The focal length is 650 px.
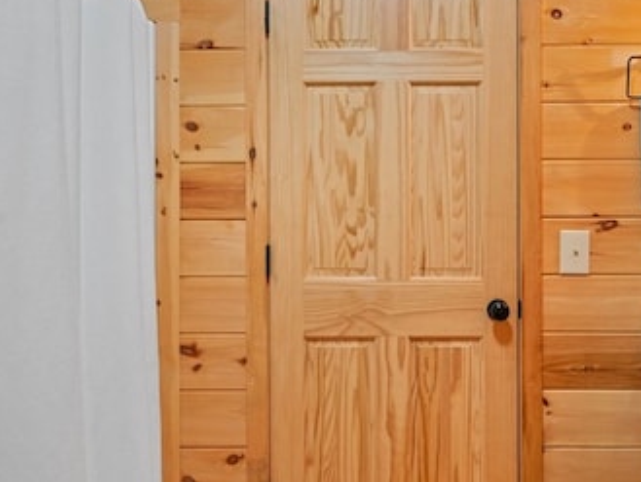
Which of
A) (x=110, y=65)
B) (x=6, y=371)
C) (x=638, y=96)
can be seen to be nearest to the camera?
(x=6, y=371)

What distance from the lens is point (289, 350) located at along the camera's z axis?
2.04 meters

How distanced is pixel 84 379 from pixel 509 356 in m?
1.25

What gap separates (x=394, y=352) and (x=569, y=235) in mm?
652

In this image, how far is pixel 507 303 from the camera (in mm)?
1966

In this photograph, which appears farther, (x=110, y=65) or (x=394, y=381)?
(x=394, y=381)

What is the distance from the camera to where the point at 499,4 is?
1964mm

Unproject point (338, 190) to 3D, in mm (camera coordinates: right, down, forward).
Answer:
(60, -157, 2029)

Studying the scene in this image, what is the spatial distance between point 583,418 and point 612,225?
23.7 inches

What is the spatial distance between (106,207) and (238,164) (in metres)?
0.69

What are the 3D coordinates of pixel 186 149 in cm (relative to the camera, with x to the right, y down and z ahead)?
(-41, -29, 208)

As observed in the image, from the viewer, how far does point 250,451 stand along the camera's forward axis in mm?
2036

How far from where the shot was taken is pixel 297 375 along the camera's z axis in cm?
204

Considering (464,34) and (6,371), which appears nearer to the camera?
(6,371)

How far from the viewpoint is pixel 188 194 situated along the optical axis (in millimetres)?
2078

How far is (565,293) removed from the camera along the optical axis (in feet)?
6.36

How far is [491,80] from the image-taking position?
1.97 meters

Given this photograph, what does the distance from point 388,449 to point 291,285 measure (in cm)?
59

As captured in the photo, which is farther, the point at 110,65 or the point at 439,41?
the point at 439,41

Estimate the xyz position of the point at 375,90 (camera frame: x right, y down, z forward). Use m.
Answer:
(0.17, -0.46, 2.01)

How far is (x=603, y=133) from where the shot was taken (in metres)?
1.92

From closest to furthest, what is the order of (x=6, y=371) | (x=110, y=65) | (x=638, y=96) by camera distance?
(x=6, y=371), (x=110, y=65), (x=638, y=96)

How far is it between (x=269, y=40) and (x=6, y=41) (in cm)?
109
